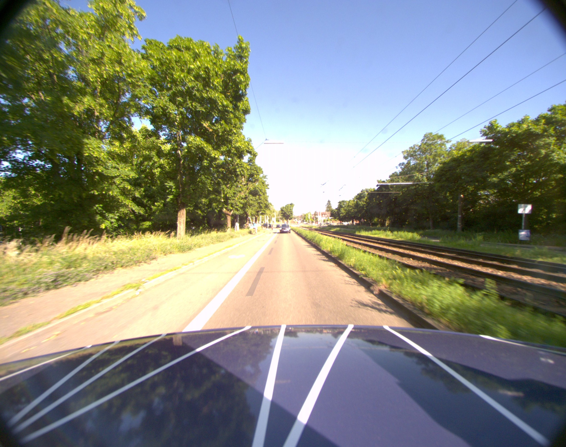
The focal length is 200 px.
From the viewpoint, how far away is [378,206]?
4617cm

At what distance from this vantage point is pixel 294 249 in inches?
502

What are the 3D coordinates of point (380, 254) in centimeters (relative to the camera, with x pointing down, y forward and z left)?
(158, 1093, -528)

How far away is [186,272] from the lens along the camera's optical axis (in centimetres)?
716

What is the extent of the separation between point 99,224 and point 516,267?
18407 mm

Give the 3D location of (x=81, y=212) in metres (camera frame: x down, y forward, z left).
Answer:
(-0.67, 10.27, 10.46)

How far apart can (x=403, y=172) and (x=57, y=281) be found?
4001cm

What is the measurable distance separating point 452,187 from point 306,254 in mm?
19857

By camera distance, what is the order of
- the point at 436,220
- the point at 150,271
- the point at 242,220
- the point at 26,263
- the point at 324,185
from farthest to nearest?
the point at 242,220, the point at 436,220, the point at 324,185, the point at 150,271, the point at 26,263

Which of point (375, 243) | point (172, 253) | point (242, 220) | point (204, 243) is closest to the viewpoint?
point (172, 253)

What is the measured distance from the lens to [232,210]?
82.1ft

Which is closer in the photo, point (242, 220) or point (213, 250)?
point (213, 250)

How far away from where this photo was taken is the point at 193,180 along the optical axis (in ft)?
45.0

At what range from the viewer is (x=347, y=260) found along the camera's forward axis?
7.19 meters

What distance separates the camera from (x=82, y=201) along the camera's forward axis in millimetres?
10666

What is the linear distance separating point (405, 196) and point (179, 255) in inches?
1342

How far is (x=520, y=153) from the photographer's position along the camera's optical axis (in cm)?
1922

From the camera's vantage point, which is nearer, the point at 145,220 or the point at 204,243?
the point at 204,243

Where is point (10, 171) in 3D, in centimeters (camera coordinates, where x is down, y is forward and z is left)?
(-245, 898, 1235)

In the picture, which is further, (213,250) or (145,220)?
(145,220)

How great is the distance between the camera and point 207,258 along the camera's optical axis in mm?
9332

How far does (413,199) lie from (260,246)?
1308 inches

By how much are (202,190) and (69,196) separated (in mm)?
5583
